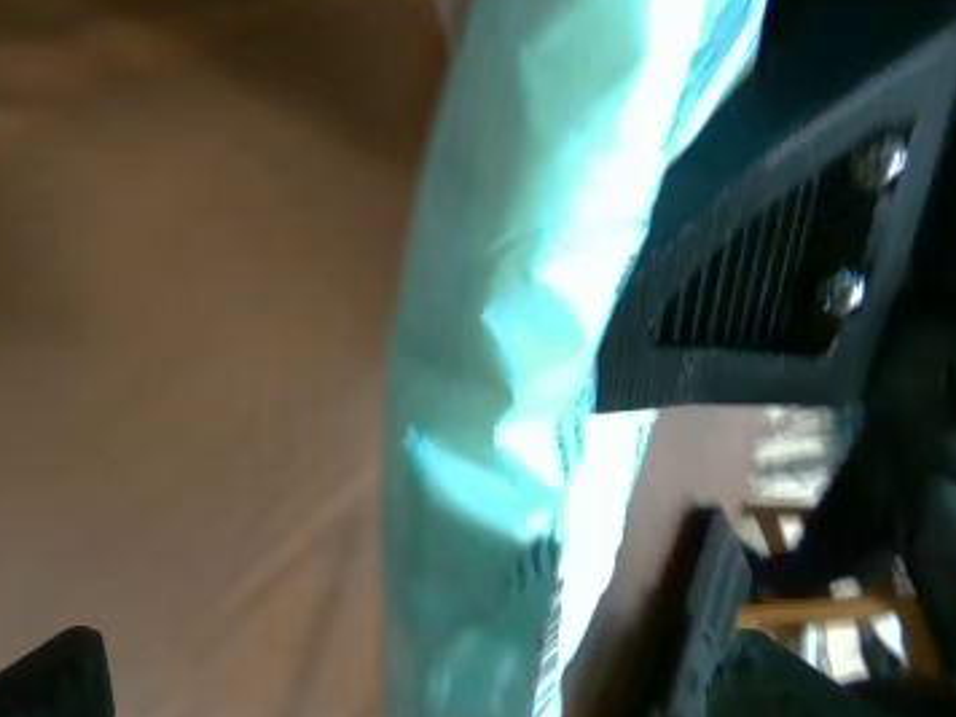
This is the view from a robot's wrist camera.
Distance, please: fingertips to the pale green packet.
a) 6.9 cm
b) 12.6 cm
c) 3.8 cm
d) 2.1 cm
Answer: a
